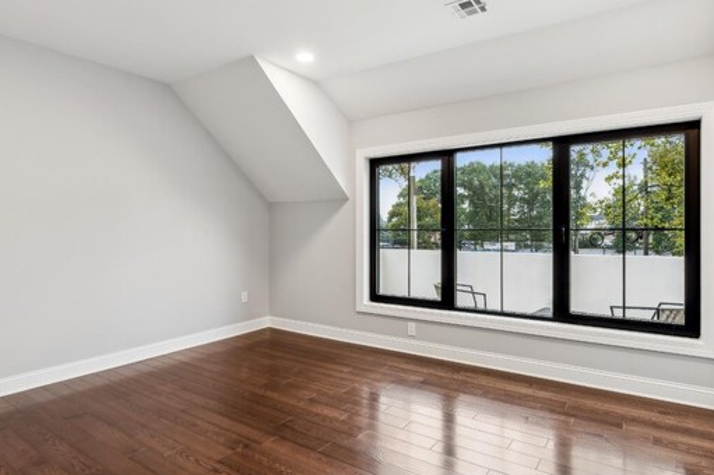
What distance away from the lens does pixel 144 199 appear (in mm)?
4157

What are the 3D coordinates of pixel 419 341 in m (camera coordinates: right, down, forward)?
(0.62, 1.02, 4.24)

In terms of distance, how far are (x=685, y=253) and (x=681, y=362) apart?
771 millimetres

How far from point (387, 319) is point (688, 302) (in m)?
2.51

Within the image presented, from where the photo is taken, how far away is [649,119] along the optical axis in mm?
3074

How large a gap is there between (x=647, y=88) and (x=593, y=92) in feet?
1.17

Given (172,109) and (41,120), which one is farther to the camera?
(172,109)

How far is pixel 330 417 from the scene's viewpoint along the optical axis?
2.87 meters

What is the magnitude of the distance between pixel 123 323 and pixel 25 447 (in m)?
1.57

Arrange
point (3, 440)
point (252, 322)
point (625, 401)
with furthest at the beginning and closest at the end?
1. point (252, 322)
2. point (625, 401)
3. point (3, 440)

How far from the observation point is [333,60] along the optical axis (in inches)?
146

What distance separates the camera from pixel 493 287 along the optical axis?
4.01m

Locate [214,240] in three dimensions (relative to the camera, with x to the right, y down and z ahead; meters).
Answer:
(-1.59, 0.04, 4.80)

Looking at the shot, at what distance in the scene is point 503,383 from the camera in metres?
3.44

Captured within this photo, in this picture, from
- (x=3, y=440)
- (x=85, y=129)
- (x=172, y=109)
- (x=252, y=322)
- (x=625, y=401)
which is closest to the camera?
(x=3, y=440)

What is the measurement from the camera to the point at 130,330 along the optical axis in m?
4.07

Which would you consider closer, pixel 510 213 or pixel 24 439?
pixel 24 439

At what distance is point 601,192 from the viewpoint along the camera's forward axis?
11.2 feet

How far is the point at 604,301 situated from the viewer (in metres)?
3.45

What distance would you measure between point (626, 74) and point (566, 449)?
8.73ft

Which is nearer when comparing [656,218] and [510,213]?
[656,218]

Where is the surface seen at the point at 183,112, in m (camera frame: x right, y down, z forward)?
(-1.82, -1.32, 4.49)

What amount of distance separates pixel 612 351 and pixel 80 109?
477cm
